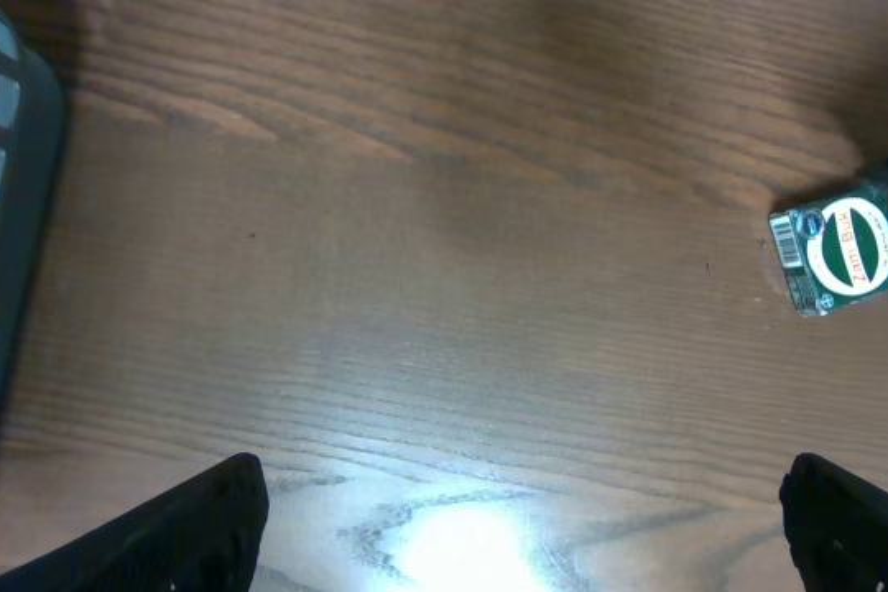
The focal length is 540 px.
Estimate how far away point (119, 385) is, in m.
0.29
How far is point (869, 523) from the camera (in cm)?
7.0
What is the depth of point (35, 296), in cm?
28.1
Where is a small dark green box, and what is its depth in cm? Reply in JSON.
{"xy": [837, 244], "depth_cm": 30.8}
